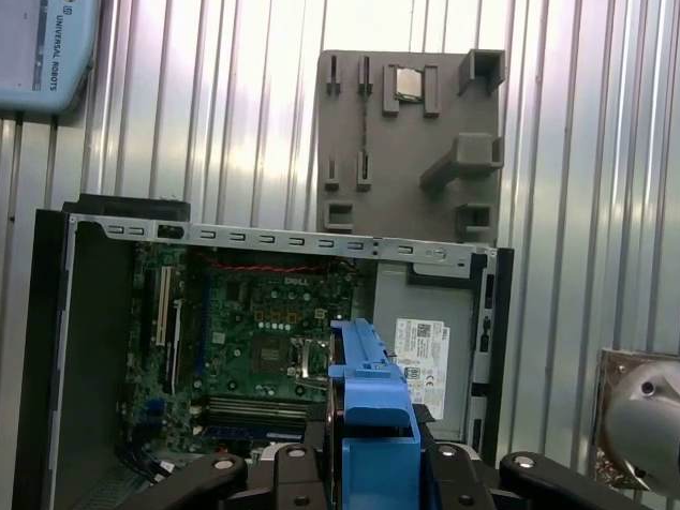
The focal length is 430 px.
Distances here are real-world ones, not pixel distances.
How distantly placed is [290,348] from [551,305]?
310mm

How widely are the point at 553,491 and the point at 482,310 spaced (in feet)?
0.775

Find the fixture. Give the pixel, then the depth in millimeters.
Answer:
[409, 138], 490 millimeters

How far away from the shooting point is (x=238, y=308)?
1.554 feet

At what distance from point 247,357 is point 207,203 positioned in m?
0.183

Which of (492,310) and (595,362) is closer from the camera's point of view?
(492,310)

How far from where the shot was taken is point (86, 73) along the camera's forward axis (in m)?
0.474

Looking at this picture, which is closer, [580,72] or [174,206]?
[174,206]

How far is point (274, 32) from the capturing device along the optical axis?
498mm

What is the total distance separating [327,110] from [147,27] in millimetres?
234

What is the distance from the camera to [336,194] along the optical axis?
19.10 inches

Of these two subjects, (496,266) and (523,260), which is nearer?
(496,266)

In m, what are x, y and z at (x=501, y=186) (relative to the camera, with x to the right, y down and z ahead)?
(0.190, -0.080, 0.502)

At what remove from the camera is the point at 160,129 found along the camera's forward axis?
0.492 metres

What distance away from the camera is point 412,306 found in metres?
0.336

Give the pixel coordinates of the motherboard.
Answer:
[265,331]

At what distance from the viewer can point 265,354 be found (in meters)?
0.471

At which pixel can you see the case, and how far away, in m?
(55, 353), 0.316 m

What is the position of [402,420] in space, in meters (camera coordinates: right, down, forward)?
(0.018, 0.047, 0.119)

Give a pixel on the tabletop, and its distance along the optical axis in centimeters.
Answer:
(211, 105), 49.4 centimeters

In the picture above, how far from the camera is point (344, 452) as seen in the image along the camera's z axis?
0.382 ft
